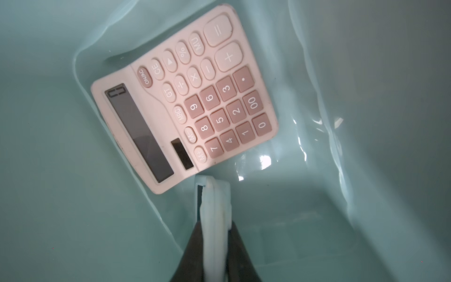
1. Of the statements the blue calculator @ (215, 200) is nearer or the pink calculator @ (185, 102) is nearer, regarding closeness to the lens, which one holds?
the blue calculator is nearer
2. If they were exactly equal in size, which would fill less of the frame: the pink calculator @ (185, 102) or the blue calculator @ (215, 200)?
the pink calculator
